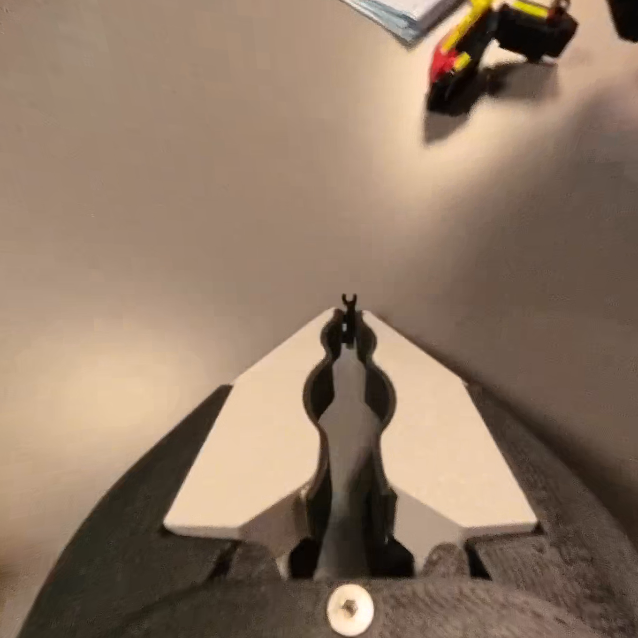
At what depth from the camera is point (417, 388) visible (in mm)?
92

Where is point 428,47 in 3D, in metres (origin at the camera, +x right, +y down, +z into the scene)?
(0.061, -0.146, 0.216)

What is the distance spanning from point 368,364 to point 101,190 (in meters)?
0.176

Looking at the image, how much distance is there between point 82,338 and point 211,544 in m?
0.157

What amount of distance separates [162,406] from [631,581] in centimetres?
16.5

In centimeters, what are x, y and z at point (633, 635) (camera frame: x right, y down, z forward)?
(4.3, 4.3, 4.4)

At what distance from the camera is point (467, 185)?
182mm

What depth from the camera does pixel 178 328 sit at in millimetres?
180

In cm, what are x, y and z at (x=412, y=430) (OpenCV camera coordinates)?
(2.1, 2.5, 7.9)

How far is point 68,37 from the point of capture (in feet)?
0.852

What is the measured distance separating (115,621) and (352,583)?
33 millimetres

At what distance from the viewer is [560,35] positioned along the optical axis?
0.595 feet

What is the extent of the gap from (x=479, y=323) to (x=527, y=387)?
33mm

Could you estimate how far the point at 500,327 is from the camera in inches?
6.11

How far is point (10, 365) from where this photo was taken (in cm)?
18.7

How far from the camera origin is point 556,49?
7.40 inches

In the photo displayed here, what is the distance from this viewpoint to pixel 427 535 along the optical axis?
0.207 ft

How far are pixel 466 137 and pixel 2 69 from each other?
0.274 metres
